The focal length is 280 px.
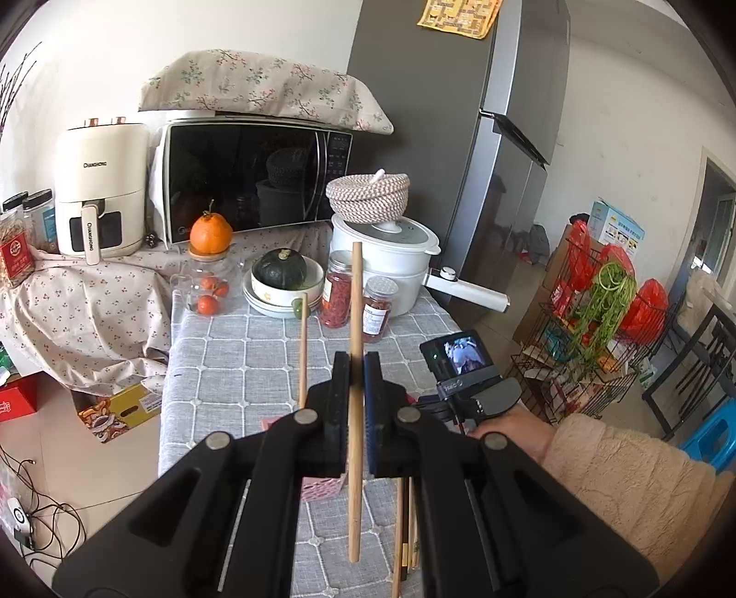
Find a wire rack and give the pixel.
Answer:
(594,331)

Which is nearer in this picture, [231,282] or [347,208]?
[347,208]

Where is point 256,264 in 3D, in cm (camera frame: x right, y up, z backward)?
(-19.7, 4.9, -54.0)

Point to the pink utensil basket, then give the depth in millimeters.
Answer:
(322,488), 248 millimeters

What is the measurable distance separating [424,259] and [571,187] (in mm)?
2727

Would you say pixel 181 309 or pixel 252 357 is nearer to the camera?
pixel 252 357

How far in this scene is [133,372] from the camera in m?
0.485

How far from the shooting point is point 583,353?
0.432 m

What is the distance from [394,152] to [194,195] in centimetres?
57.2

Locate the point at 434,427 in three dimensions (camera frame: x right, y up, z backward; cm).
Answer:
(2.3, -3.9, -7.2)

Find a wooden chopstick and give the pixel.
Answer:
(354, 350)

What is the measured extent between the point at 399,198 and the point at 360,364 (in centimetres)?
45.6

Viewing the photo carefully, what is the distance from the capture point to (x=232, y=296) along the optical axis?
0.567m

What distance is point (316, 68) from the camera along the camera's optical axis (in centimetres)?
46.8

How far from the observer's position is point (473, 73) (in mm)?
522

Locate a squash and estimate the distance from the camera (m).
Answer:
(281, 276), 0.524 m

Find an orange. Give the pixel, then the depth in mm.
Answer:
(211, 234), 435 mm

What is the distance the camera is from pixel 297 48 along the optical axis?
2.169ft

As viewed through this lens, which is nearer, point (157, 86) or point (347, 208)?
point (157, 86)

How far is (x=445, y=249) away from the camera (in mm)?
738

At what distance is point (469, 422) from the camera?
256 millimetres

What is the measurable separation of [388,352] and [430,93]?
2.248 feet
